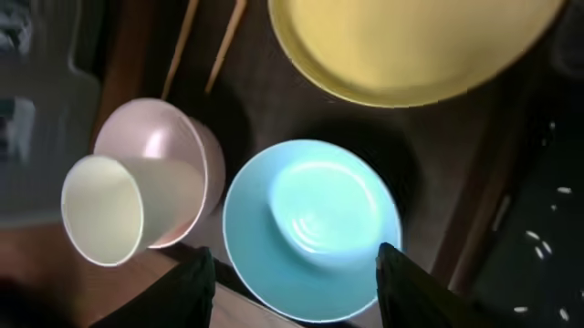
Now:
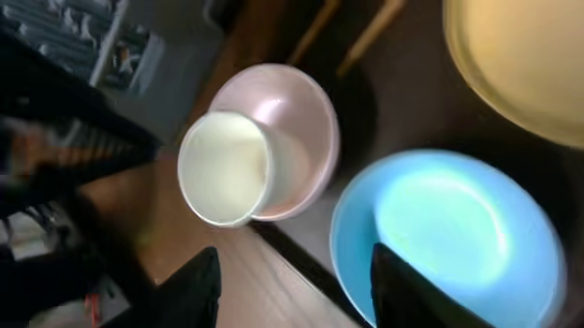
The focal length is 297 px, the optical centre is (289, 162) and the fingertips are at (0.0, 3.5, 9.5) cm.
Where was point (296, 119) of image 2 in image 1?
[180, 146]
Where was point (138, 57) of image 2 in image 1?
[9, 124]
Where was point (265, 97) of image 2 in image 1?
[144, 133]
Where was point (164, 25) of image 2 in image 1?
[27, 88]
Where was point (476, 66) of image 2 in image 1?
[307, 49]
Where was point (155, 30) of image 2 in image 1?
[19, 94]
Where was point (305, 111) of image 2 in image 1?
[183, 135]
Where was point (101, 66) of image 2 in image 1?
out of view
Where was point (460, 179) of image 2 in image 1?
[327, 160]
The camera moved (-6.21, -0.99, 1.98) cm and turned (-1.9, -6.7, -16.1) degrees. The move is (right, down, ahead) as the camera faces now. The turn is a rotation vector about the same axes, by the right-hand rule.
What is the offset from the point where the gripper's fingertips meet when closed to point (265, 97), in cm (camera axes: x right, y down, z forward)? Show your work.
Match in image 1: (144, 133)
Lens distortion: small
Corrected for the turn = (144, 133) rotated by (1.9, 6.7, 16.1) degrees = (198, 92)
Parallax in x = 198 - 265 = -67 px
Pixels from centre = 198 - 289 = -91 px
Depth = (focal length * move right - pixels from centre * move ahead) / parallax = (297 * (-6.21) - (-91) * 1.98) / (-67) = (-1844.37 - (-180.18)) / (-67) = -1664.19 / (-67) = 24.8 cm
Right of the camera = (x - centre x) * depth / focal length = (265 - 289) * 24.8 / 297 = -2.0 cm
Down from the camera = (y - centre y) * depth / focal length = (97 - 162) * 24.8 / 297 = -5.4 cm
From the fingertips = (right, down, depth) - fingertips = (-2.0, -5.4, 24.8) - (0.0, 3.5, 9.5) = (-2.0, -8.9, 15.3) cm
Is that point where the fingertips would close? no
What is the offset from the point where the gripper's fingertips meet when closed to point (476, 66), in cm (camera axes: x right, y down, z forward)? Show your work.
Match in image 1: (307, 49)
Lens distortion: small
Corrected for the turn = (307, 49) rotated by (1.9, 6.7, 16.1) degrees = (376, 50)
Parallax in x = 376 - 476 = -100 px
Pixels from centre = 376 - 289 = 87 px
Depth = (focal length * move right - pixels from centre * move ahead) / parallax = (297 * (-6.21) - 87 * 1.98) / (-100) = (-1844.37 - 172.26) / (-100) = -2016.63 / (-100) = 20.2 cm
Right of the camera ≈ 12.9 cm
Down from the camera ≈ -6.6 cm
From the fingertips = (right, down, depth) - fingertips = (12.9, -6.6, 20.2) - (0.0, 3.5, 9.5) = (12.9, -10.1, 10.7) cm
Is that point where the fingertips would close? no
